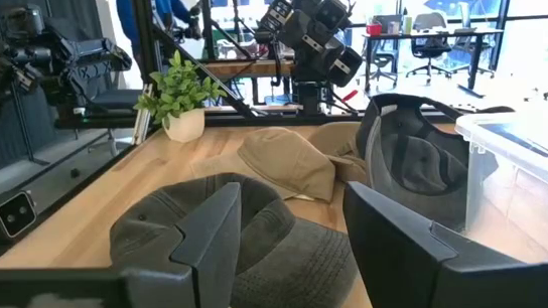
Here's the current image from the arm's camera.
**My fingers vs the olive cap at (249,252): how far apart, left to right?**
left: 2.8 centimeters

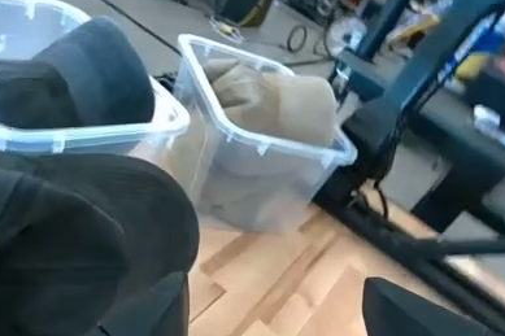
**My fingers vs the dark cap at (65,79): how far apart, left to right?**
left: 17.6 centimeters

